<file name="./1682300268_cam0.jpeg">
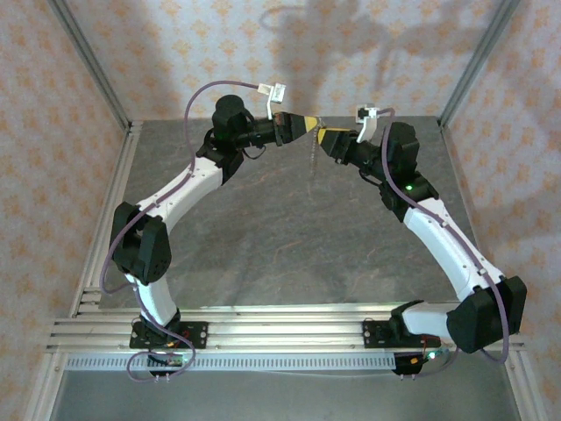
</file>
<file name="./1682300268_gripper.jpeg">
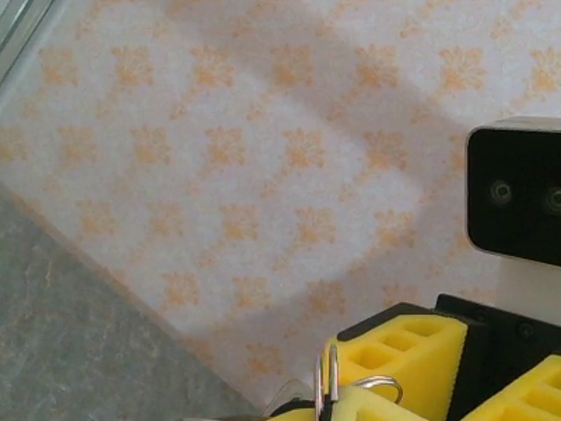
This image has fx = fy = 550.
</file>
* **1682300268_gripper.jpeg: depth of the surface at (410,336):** 0.15 m
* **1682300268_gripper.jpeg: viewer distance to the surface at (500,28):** 0.57 m
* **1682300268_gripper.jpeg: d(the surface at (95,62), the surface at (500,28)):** 0.46 m
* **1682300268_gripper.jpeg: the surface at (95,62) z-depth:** 0.67 m
